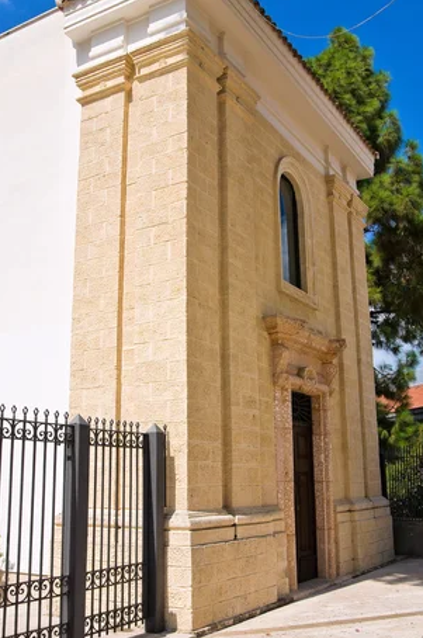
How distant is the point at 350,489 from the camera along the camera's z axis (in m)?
11.0

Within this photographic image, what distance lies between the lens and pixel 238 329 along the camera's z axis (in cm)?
822

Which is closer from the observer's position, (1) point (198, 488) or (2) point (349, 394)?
(1) point (198, 488)

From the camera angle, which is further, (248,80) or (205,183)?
(248,80)

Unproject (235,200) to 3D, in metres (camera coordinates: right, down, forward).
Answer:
(0.28, -1.42, 8.62)

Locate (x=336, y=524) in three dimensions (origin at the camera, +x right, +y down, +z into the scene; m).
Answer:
(1.78, 2.92, 10.32)

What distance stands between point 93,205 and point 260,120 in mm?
3079

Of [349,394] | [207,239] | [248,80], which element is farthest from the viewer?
[349,394]

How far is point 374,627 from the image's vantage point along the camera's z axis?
707 centimetres

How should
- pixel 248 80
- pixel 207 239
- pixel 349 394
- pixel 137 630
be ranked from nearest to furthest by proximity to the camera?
1. pixel 137 630
2. pixel 207 239
3. pixel 248 80
4. pixel 349 394

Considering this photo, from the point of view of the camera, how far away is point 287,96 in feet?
35.0

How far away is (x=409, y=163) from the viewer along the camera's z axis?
16.4 metres

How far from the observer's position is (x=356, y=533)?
1084cm

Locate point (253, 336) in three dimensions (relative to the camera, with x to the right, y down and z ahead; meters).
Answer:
(0.50, 0.21, 8.60)

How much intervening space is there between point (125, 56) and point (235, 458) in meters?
4.76

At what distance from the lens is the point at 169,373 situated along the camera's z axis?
7246mm

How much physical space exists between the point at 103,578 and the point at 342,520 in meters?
4.80

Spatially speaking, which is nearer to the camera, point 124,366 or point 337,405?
point 124,366

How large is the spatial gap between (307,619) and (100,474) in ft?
8.57

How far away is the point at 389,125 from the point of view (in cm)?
1691

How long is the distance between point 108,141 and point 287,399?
3948 mm

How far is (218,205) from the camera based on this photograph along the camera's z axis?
8.41 m

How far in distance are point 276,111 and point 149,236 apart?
3.92 m
